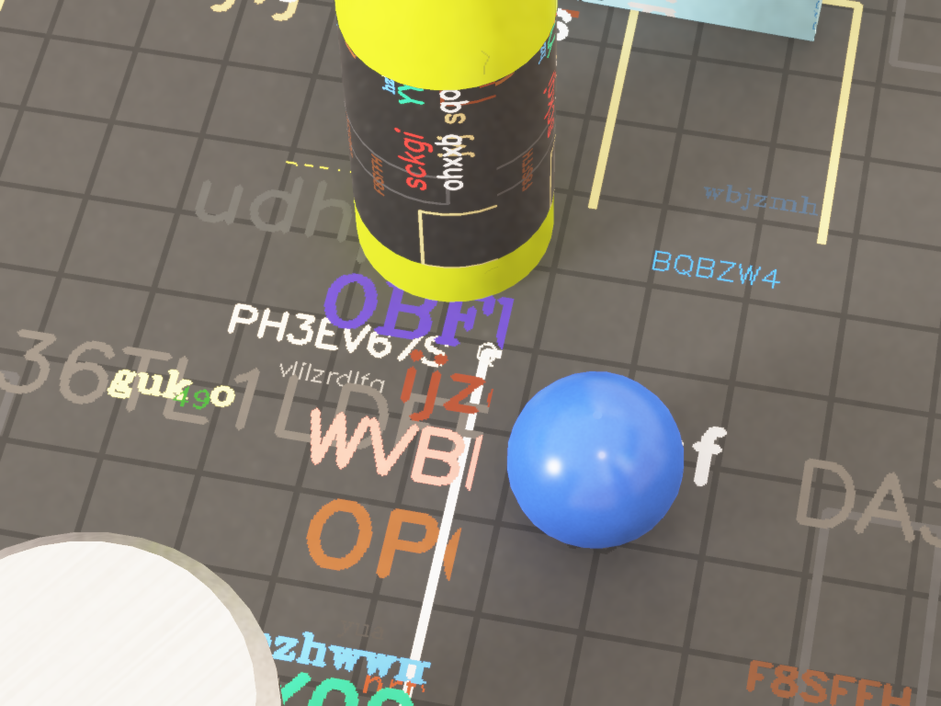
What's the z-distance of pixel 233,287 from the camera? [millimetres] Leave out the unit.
639

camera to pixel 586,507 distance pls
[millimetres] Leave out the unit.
572

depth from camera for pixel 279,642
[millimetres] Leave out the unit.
589

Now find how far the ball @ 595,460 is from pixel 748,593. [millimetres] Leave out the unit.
53

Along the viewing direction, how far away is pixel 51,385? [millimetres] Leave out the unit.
625

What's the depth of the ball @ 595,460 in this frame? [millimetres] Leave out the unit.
569

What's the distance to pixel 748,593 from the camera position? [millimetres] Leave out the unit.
593

